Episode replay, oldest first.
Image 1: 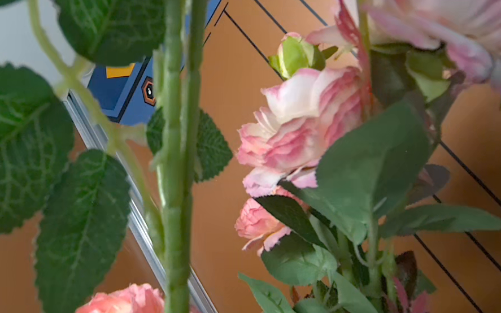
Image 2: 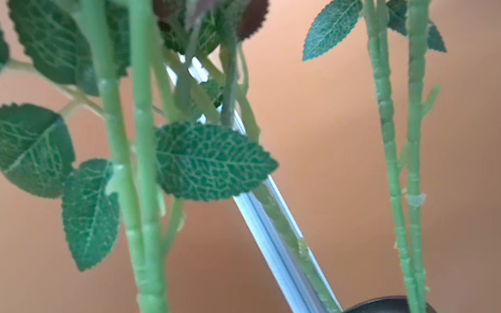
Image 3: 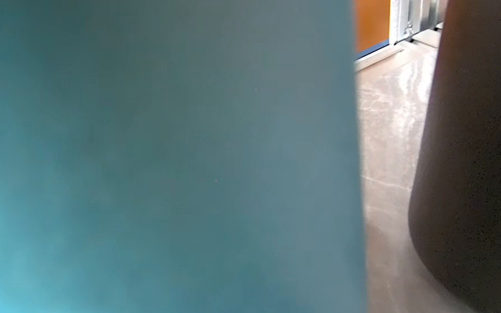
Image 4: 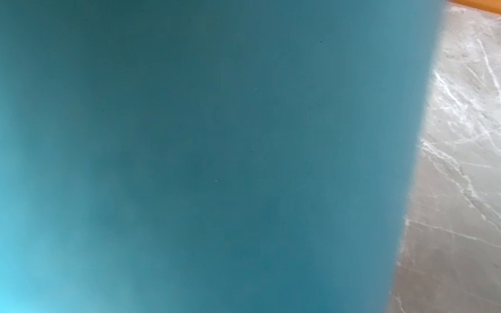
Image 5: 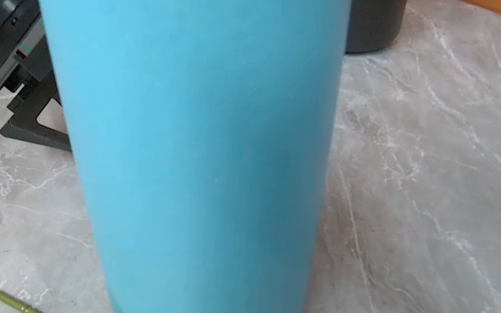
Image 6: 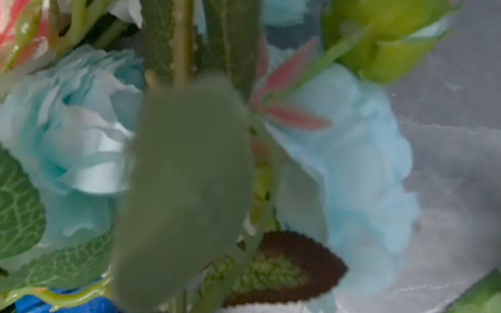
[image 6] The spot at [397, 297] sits 15 centimetres from the camera.
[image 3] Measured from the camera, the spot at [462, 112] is 16 centimetres away.
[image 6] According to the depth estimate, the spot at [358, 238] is 9 centimetres from the camera.
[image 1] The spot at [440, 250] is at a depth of 40 centimetres.
